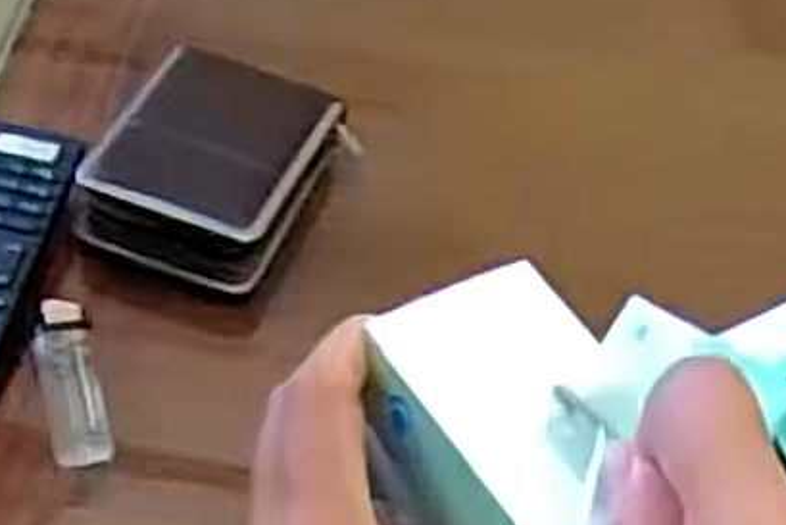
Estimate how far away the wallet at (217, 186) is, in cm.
57.1
